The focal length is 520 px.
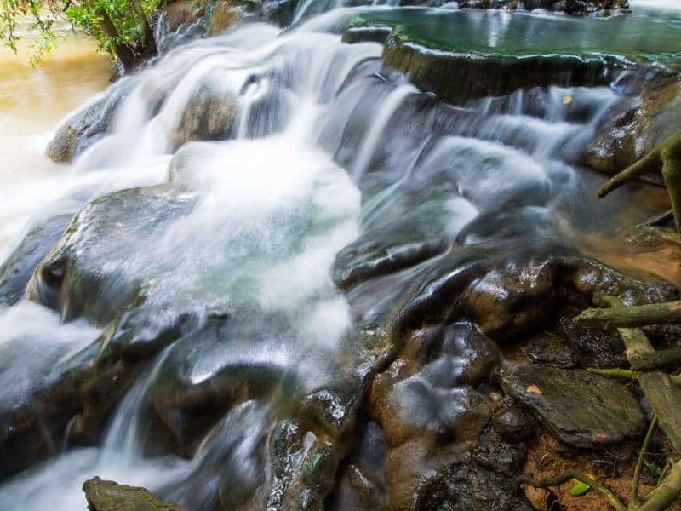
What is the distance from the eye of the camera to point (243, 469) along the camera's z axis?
293 centimetres

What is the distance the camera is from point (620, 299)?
9.73ft

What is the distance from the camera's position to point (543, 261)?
3.27 metres

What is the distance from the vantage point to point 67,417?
354cm

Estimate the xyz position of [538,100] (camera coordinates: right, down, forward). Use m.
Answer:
(1.85, -1.45, 4.90)

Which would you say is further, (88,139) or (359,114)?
(88,139)

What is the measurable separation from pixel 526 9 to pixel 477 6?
71 centimetres

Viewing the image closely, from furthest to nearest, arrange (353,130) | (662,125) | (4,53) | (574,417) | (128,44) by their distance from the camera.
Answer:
(4,53), (128,44), (353,130), (662,125), (574,417)

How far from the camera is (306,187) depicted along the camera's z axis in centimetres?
541

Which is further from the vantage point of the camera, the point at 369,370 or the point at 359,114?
the point at 359,114

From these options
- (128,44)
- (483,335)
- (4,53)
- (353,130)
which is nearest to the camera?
(483,335)

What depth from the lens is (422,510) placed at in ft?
8.36

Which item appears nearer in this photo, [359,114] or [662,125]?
[662,125]

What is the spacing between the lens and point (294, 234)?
4.73 m

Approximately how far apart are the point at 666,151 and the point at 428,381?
1679 millimetres

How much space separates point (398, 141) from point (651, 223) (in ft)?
8.12

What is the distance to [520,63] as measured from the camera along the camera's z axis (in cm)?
495

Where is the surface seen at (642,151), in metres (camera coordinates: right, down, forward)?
(2.33, -0.81, 4.07)

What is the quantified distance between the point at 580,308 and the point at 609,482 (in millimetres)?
1031

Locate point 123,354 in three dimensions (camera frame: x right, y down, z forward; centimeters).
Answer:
(-151, 69, 356)

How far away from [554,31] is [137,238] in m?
5.48

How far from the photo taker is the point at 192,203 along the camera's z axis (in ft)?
16.8

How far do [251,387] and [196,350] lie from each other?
53cm
